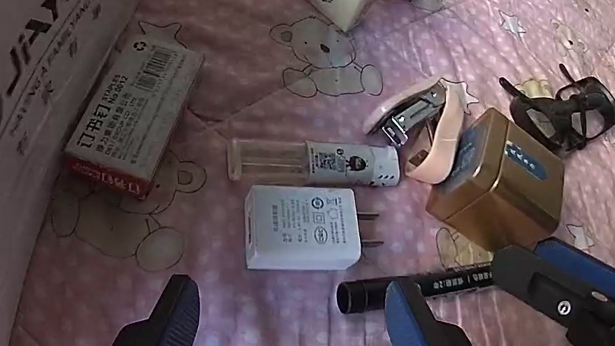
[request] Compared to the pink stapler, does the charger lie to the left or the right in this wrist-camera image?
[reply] Left
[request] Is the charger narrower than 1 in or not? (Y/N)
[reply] N
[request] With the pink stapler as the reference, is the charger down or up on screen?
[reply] Down
